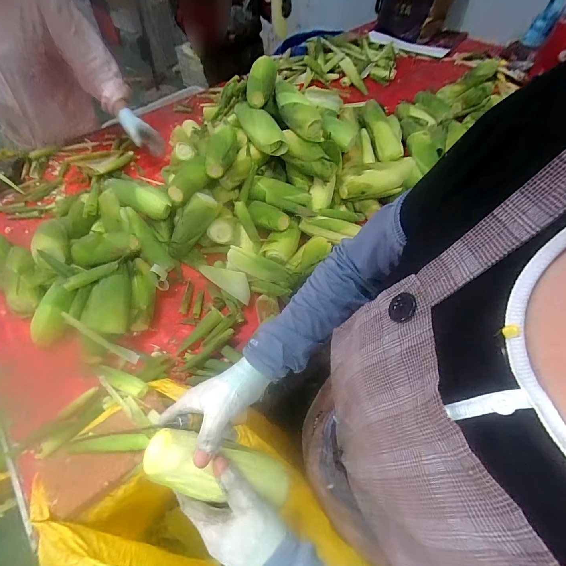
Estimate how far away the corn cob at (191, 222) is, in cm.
80.2
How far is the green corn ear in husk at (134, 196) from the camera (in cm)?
78.7
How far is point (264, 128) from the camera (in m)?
0.80
